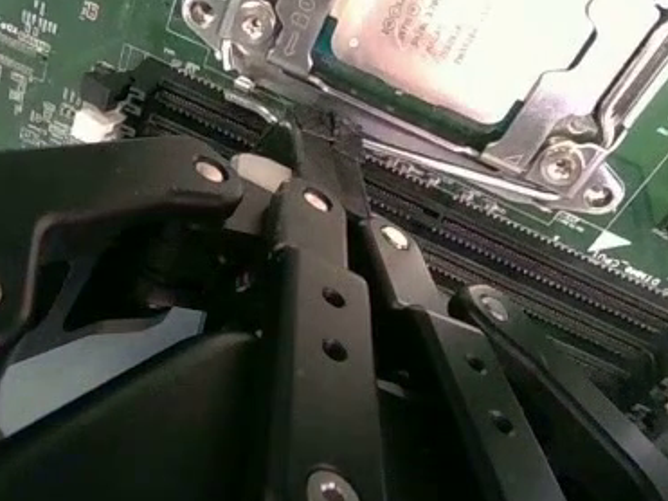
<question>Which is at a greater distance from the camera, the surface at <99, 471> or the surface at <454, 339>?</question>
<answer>the surface at <454, 339></answer>
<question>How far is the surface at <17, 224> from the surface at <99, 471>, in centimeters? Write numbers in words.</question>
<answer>three centimetres</answer>
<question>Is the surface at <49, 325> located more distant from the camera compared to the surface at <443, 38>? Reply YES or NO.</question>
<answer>NO</answer>
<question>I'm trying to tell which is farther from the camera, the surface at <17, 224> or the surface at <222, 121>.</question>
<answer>the surface at <222, 121></answer>
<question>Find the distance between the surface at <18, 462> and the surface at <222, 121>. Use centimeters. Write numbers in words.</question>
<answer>eleven centimetres</answer>
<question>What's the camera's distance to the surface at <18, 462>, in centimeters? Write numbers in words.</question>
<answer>six centimetres</answer>
